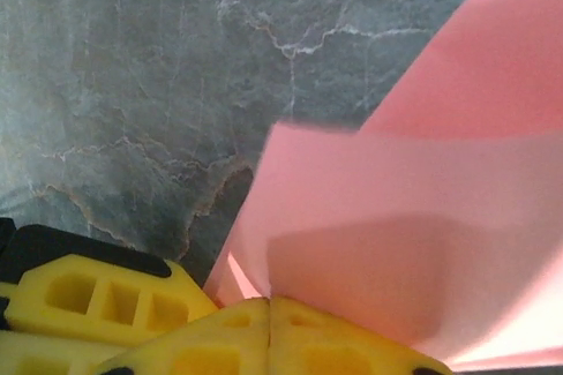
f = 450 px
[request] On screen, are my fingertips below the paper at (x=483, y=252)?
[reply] yes
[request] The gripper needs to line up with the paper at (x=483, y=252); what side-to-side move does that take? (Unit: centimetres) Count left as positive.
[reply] -3.4
